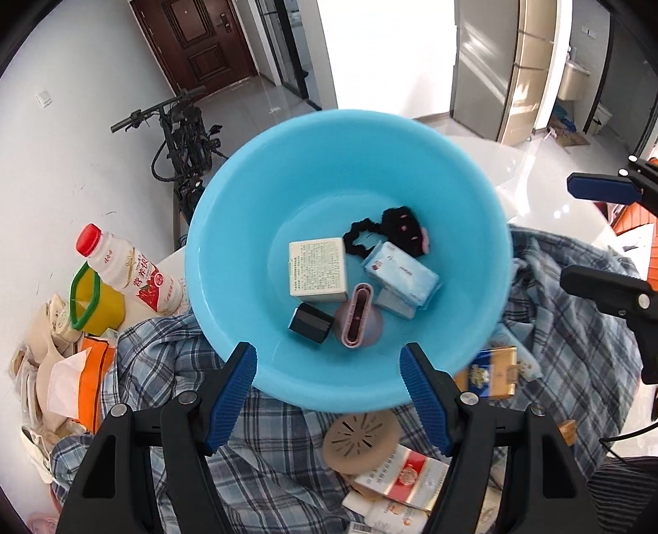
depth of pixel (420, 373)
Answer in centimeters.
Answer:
Estimated at 8.5 cm.
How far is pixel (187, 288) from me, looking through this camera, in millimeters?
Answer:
Close to 216 mm.
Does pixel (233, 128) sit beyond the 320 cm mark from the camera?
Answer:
no
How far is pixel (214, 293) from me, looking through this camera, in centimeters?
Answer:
I'd say 22.7 cm.
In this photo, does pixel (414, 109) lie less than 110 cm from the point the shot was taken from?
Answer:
no
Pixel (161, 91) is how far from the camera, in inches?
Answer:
Depth: 83.8 in.
